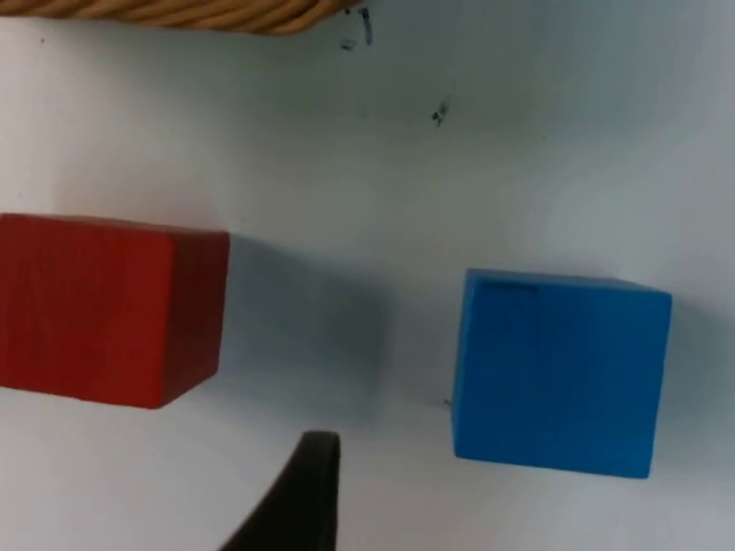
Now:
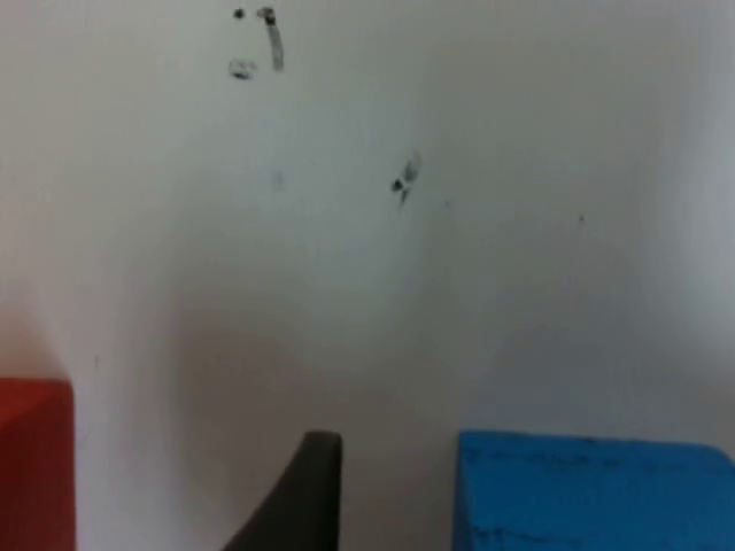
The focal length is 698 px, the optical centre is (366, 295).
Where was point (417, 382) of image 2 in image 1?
[441, 238]
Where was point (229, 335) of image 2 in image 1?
[327, 205]
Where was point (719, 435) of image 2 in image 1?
[623, 273]
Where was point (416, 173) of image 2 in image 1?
[447, 109]
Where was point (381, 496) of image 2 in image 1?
[415, 310]
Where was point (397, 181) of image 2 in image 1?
[435, 113]
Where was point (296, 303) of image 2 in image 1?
[370, 186]
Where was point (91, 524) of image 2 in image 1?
[231, 324]
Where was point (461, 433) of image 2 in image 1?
[467, 269]
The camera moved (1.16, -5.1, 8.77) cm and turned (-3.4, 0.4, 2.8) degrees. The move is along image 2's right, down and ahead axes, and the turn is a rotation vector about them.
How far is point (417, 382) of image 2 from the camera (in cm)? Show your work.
In image 1: (441, 238)
Lens distortion: small
Without the rotation = (441, 238) rotated by (3.4, -0.4, -2.8) degrees = (433, 193)
Shift in y = 193 - 382 = -189 px
Pixels from centre = 193 - 295 = -102 px
Depth = (focal length * move down - pixels from centre * move ahead) / shift = (698 * (-5.1) - (-102) * 8.77) / (-189) = (-3559.8 - (-894.54)) / (-189) = -2665.26 / (-189) = 14.1 cm
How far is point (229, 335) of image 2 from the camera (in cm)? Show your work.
In image 1: (327, 205)
Lens distortion: small
Without the rotation = (327, 205) rotated by (3.4, -0.4, -2.8) degrees = (316, 165)
Shift in y = 165 - 335 = -170 px
Pixels from centre = 165 - 295 = -130 px
Depth = (focal length * move down - pixels from centre * move ahead) / shift = (698 * (-5.1) - (-130) * 8.77) / (-170) = (-3559.8 - (-1140.1)) / (-170) = -2419.7 / (-170) = 14.2 cm
